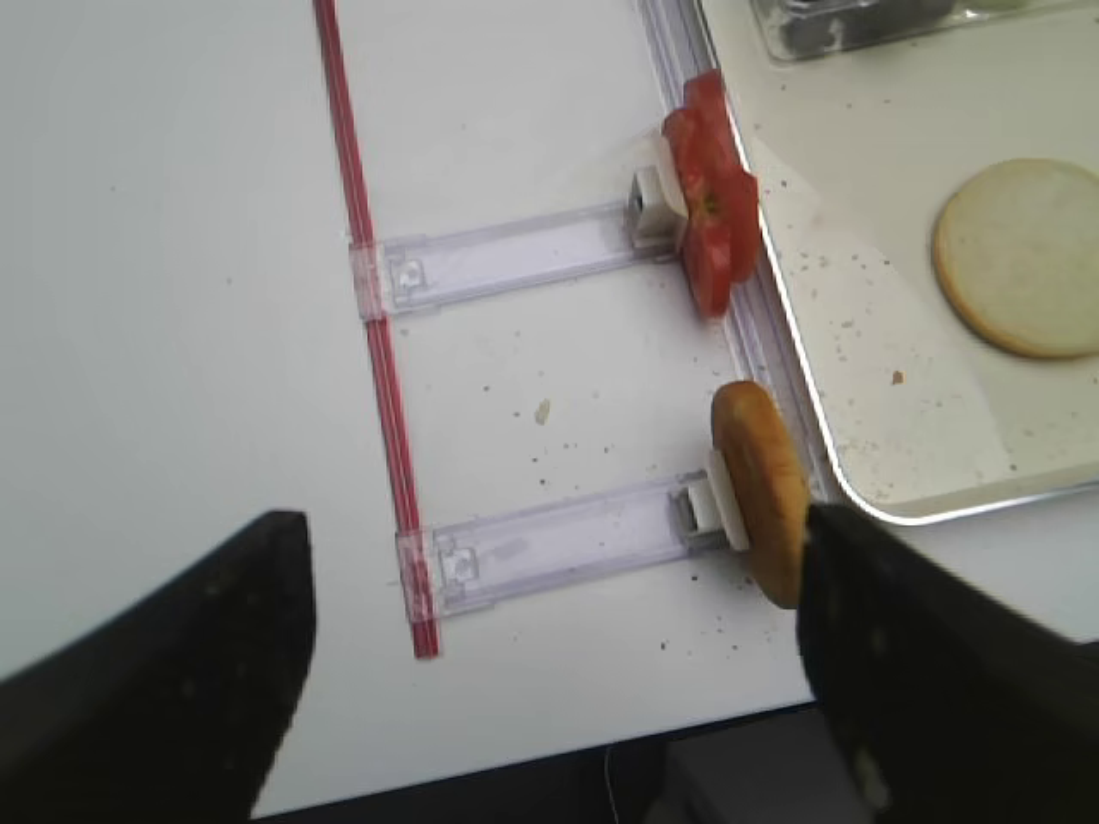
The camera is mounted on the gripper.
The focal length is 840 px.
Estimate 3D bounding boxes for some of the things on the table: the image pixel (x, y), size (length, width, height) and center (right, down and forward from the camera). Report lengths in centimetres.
- red toy tomato slice: [722, 244], [9.6, 2.7, 6.7], [6.9, -8.7, 36.8] cm

